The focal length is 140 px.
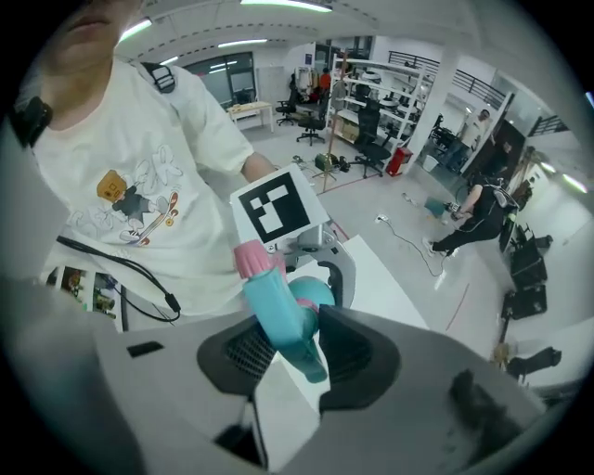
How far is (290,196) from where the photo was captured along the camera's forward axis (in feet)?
0.386

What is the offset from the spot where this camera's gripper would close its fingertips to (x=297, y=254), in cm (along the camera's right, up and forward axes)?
(0.3, 3.3, 6.2)

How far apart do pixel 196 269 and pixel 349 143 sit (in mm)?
3714

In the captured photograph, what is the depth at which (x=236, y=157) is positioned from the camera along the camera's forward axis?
29.0cm

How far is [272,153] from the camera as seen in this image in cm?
255.8

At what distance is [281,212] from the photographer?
0.403 ft

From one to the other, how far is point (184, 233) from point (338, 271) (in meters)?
0.289

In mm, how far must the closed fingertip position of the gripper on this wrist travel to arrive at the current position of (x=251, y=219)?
82

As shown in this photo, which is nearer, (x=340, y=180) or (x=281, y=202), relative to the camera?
(x=281, y=202)

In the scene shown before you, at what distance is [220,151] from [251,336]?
35.6cm

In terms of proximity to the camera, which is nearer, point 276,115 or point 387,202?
point 387,202

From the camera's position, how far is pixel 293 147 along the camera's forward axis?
268.3cm

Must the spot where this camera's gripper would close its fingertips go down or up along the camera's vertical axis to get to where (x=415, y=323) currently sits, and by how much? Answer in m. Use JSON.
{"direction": "down", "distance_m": 0.360}

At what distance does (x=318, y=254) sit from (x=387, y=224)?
2014mm

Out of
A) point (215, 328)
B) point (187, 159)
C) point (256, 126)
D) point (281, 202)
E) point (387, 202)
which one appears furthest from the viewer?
point (256, 126)

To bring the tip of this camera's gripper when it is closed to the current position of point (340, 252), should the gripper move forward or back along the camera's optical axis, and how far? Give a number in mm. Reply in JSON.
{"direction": "forward", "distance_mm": 60}

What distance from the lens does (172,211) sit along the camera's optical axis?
202mm

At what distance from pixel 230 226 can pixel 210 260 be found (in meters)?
0.105

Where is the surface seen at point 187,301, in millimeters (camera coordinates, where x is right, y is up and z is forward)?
(-297, -165, 292)

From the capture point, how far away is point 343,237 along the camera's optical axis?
166.5cm

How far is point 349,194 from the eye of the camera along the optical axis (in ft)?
6.623

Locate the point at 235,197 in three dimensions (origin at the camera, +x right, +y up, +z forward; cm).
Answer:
(-5.8, 3.7, 11.4)

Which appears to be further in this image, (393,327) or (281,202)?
(281,202)

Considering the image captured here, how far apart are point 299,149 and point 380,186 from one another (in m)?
1.751

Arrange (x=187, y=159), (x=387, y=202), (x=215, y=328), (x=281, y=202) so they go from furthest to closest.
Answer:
(x=387, y=202) > (x=187, y=159) > (x=281, y=202) > (x=215, y=328)

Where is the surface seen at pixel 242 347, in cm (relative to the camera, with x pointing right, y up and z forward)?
(-3.3, -6.2, 6.4)

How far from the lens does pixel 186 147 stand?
198 millimetres
